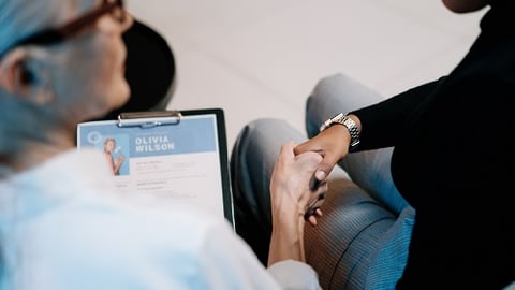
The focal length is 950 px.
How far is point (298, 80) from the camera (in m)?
2.271
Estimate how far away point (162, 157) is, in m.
1.402
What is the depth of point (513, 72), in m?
1.126
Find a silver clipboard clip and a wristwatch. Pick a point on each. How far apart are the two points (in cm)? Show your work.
Silver clipboard clip: pixel (149, 118), depth ≈ 142.0 cm
Wristwatch: pixel (347, 125), depth ≈ 155.4 cm
Difference across the image ≈ 30.8 cm
Depth difference = 155.4 - 142.0 = 13.4 cm
Distance = sqrt(difference across the image^2 + depth difference^2) = sqrt(30.8^2 + 13.4^2) = 33.6 cm
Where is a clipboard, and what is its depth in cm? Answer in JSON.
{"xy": [167, 155], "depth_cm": 140.6}
